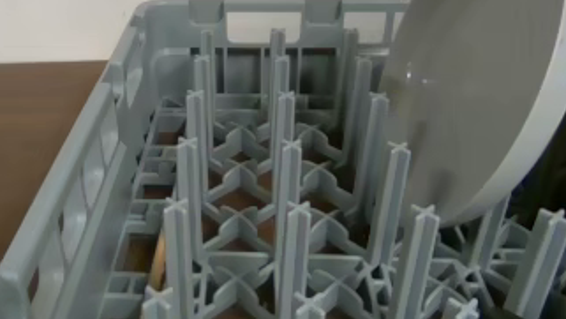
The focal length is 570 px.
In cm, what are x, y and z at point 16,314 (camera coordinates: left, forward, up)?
(9.8, 20.1, -5.7)

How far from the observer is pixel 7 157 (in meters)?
0.437

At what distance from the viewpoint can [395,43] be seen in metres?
0.412

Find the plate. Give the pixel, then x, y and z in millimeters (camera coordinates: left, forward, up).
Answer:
(484, 64), at (-112, 341, 55)

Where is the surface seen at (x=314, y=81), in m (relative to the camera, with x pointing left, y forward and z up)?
(-0.026, 0.508, 0.068)

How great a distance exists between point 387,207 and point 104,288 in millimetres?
157

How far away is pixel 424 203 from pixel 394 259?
0.037 meters

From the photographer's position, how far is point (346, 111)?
458mm

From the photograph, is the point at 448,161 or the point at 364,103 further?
the point at 364,103

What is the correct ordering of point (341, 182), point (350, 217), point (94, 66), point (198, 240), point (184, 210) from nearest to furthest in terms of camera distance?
point (184, 210) → point (198, 240) → point (350, 217) → point (341, 182) → point (94, 66)

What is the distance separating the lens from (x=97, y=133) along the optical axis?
0.304m

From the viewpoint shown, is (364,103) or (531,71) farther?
(364,103)

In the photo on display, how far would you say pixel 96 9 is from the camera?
575 mm

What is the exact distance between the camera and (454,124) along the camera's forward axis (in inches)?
13.85

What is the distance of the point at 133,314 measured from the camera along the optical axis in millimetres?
307

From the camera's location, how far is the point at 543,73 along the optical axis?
0.828 feet

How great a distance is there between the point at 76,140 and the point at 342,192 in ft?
0.615

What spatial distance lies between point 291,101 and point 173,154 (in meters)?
0.121
